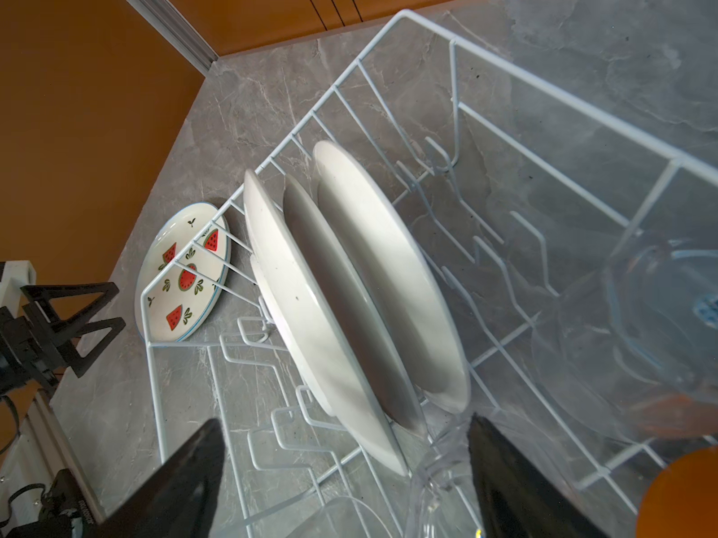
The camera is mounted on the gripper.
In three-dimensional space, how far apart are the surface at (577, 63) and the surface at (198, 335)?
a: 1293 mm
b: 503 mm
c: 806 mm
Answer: b
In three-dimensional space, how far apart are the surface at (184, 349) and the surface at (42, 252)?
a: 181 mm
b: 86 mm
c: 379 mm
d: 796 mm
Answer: c
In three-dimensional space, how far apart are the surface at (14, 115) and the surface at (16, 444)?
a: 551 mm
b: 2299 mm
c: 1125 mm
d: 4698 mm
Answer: a
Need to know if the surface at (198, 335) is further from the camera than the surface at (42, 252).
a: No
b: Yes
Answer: a
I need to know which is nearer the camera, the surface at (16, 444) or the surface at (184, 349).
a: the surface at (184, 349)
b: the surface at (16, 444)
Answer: a
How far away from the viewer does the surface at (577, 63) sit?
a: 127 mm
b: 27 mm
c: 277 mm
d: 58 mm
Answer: c
